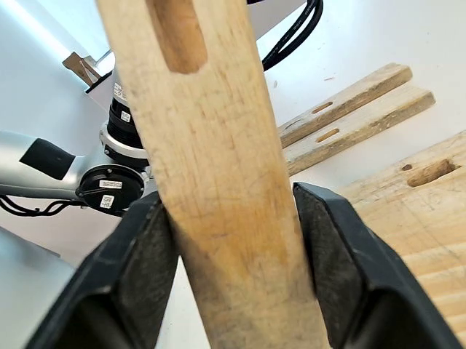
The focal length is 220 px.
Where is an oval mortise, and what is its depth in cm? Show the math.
Position in the image: (175, 22)
Edge pixels: (158, 40), (200, 27)
Size in pixels = √((200 − 158)² + (40 − 27)²) = 44 px
Real size ≈ 1.4 cm
Depth = focal length × real size ÷ size in pixels = 220 × 1.4 ÷ 44 = 7.0 cm
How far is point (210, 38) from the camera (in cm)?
6.9
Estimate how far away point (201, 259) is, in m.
0.073
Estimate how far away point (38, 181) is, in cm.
26.7
